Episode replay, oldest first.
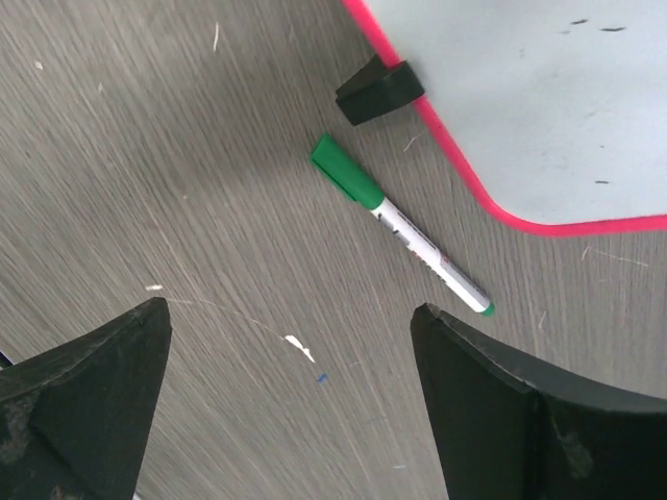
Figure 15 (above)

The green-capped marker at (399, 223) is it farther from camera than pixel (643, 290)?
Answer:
nope
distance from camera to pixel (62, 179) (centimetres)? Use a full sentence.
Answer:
The photo places pixel (62, 179) at a depth of 19 cm.
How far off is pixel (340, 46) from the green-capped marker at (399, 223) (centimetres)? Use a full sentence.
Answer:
The green-capped marker at (399, 223) and pixel (340, 46) are 8 cm apart.
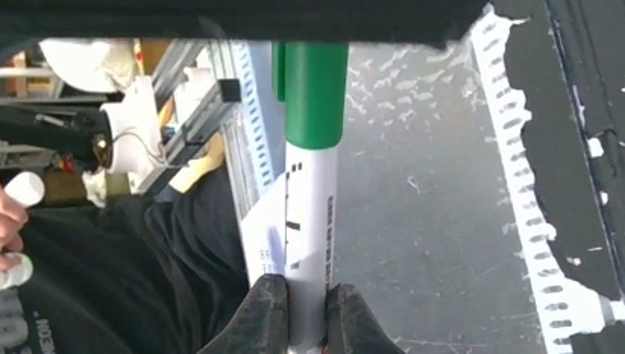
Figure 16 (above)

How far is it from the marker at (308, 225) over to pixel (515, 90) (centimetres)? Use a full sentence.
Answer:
The direct distance between the marker at (308, 225) and pixel (515, 90) works out to 33 cm.
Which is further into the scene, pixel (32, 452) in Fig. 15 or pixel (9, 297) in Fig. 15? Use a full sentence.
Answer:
In terms of distance to the camera, between pixel (32, 452) in Fig. 15 and pixel (9, 297) in Fig. 15 the larger belongs to pixel (9, 297) in Fig. 15.
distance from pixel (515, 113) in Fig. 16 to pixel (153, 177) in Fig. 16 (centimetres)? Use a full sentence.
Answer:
As the crow flies, pixel (515, 113) in Fig. 16 to pixel (153, 177) in Fig. 16 is 72 cm.
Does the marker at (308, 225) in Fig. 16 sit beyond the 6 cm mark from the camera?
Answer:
yep
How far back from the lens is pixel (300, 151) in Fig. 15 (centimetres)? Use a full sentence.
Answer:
Pixel (300, 151) in Fig. 15 appears at a camera distance of 20 cm.
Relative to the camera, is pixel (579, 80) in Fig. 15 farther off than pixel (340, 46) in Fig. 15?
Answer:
nope
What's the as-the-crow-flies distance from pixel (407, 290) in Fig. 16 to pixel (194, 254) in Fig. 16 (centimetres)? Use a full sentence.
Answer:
Pixel (407, 290) in Fig. 16 and pixel (194, 254) in Fig. 16 are 60 cm apart.
